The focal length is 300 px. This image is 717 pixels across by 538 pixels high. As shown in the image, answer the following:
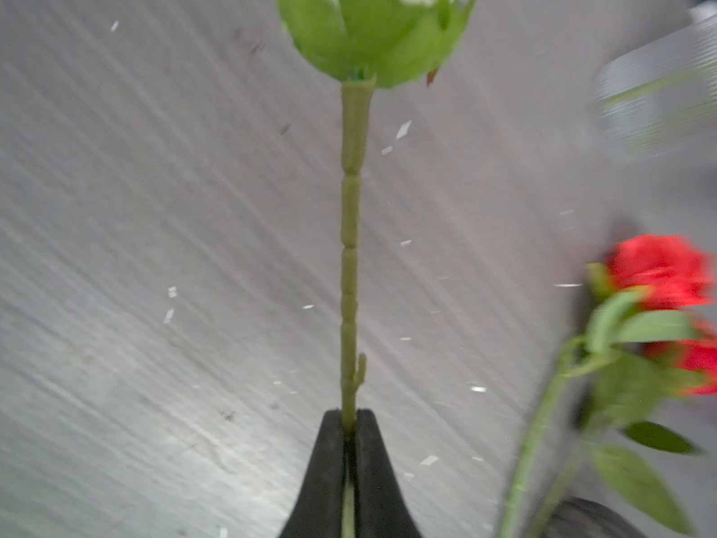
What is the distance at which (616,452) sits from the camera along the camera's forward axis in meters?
0.24

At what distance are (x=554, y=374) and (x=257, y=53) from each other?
12.14 inches

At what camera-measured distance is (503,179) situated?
0.23 m

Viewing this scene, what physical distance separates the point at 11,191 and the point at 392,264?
0.616 ft

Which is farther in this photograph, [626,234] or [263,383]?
[626,234]

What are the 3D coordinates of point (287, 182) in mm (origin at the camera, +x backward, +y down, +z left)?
(-168, -46, 40)

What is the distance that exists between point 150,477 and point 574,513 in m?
0.31

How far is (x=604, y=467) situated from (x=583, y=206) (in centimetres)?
19.5

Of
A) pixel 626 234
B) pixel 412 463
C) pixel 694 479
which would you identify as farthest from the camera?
pixel 694 479

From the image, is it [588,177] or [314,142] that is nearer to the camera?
[314,142]

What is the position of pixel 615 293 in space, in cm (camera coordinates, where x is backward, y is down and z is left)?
(-25.7, 1.8, -20.9)

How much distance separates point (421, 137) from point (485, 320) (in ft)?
0.43

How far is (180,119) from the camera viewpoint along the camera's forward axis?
0.476ft

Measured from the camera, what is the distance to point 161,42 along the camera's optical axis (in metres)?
0.14

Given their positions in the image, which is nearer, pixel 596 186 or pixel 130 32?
pixel 130 32

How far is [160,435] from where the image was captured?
14.8cm

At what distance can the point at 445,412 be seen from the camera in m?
0.22

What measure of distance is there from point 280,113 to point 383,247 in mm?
95

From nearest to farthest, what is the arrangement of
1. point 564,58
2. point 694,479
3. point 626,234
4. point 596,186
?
point 564,58 → point 596,186 → point 626,234 → point 694,479

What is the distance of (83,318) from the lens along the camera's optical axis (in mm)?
134

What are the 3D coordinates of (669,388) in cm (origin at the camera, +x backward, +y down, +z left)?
(-27.7, 9.7, -26.8)

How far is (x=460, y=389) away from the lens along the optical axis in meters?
0.22

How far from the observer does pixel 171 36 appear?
0.14 meters
